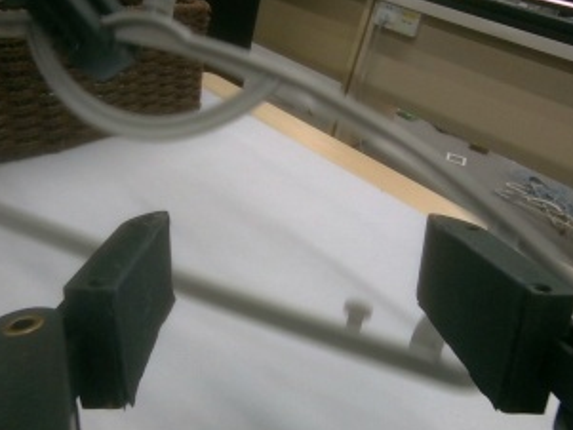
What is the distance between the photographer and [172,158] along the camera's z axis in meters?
0.41

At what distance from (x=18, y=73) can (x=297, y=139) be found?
31.7cm

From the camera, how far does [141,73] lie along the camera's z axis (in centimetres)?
41.1

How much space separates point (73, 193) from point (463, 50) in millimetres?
1460

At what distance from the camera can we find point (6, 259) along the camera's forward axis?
265mm

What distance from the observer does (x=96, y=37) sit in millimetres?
174

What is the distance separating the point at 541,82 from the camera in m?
1.35

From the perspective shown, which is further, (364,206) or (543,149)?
(543,149)

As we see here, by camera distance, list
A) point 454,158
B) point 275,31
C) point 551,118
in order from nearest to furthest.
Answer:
point 551,118
point 275,31
point 454,158

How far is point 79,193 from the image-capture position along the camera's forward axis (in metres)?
0.34

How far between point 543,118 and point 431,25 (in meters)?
0.49

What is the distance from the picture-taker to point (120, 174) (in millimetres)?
368

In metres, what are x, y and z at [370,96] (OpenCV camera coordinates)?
(0.343, -0.492, 1.732)

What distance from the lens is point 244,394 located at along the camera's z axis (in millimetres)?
230

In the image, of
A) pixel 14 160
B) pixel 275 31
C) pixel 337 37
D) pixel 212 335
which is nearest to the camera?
pixel 212 335

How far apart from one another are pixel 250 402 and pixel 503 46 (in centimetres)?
149.3

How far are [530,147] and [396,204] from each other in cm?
126.8

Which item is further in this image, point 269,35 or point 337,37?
point 269,35

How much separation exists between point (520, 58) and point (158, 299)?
156.7 cm

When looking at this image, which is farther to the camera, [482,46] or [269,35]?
[269,35]

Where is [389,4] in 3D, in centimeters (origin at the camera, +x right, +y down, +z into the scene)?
(36.9, -76.1, 151.0)

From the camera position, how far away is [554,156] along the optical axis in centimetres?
142.1

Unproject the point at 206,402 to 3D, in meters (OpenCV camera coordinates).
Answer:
(-0.043, 0.101, 0.221)
